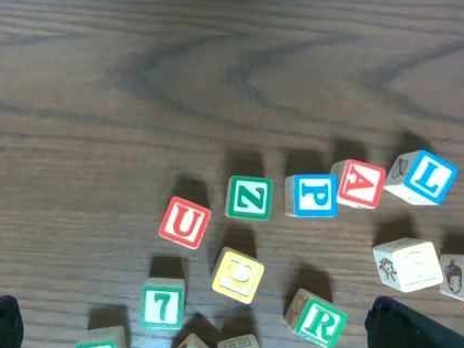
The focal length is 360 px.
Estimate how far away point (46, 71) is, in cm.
29.4
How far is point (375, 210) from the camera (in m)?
0.283
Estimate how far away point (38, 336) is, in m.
0.285
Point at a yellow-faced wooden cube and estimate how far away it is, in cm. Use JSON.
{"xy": [238, 271], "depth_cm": 25.4}
